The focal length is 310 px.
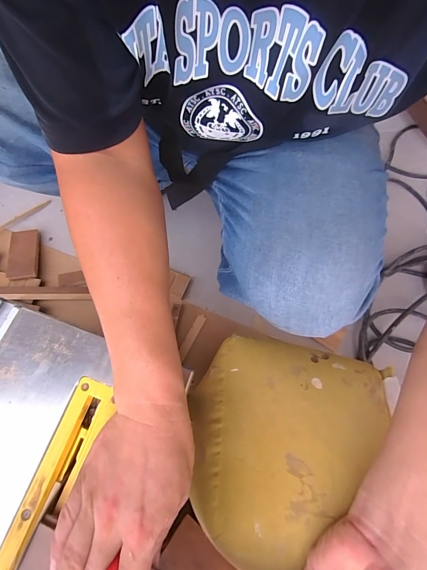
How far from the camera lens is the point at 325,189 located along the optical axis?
0.309 metres

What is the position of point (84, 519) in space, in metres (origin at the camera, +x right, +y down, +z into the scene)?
(-0.100, 0.179, 0.237)

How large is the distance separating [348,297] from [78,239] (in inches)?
10.01

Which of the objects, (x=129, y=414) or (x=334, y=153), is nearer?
(x=129, y=414)

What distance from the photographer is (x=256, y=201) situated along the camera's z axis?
33.4 cm

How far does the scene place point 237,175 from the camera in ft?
1.265

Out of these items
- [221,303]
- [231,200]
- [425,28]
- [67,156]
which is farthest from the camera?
[221,303]

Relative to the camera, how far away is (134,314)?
0.267 metres

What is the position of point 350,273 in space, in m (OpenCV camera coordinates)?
(0.118, -0.011, 0.288)

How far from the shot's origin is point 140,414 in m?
0.257

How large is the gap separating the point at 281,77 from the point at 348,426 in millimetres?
332

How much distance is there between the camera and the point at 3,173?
15.88 inches

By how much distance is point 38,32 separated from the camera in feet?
0.643

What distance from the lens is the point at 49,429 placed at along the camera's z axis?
296mm

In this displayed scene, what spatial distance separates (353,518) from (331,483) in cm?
3.8

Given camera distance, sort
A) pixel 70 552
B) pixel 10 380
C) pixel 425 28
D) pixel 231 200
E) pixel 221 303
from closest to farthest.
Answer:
1. pixel 425 28
2. pixel 70 552
3. pixel 10 380
4. pixel 231 200
5. pixel 221 303

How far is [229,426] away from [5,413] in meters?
0.237

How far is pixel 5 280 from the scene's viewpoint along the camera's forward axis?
2.032 ft

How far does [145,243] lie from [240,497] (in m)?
0.264

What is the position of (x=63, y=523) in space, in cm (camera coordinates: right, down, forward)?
(-12.0, 18.8, 24.3)

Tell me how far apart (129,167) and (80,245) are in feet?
0.288

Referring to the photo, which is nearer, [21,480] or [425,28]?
[425,28]

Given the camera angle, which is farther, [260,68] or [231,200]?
[231,200]
